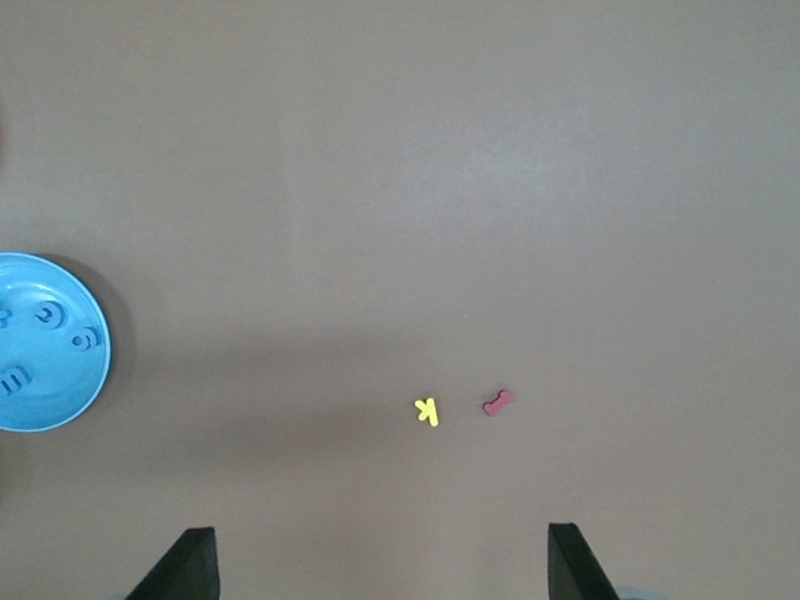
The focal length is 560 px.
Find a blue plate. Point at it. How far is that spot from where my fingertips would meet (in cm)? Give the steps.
Where the fingertips would meet: at (383, 535), depth ≈ 16.4 cm
Blue plate: at (31, 339), depth ≈ 62.4 cm
Forward = object depth - fingertip depth = 62.4 - 16.4 = 46.0 cm
Right of the fingertips ≈ -42.5 cm
Down from the fingertips ≈ -5.0 cm
Straight-line distance = sqrt(forward^2 + right^2 + down^2) = sqrt(46.0^2 + (-42.5)^2 + (-5.0)^2) = 62.8 cm
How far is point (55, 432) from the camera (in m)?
0.65
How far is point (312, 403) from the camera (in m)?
0.65
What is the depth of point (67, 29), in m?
0.58
